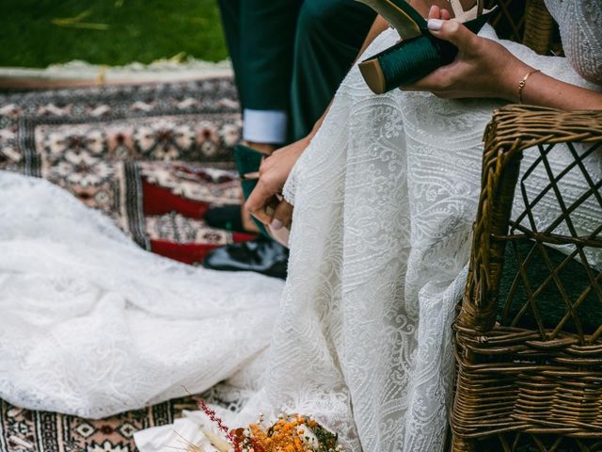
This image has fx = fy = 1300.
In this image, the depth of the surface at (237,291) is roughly 2.62m.
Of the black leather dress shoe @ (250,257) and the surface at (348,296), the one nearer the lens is the surface at (348,296).
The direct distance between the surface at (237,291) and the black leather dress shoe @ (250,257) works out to 0.22m.
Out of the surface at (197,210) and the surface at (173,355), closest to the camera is the surface at (173,355).
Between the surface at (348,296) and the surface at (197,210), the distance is 1.04m.
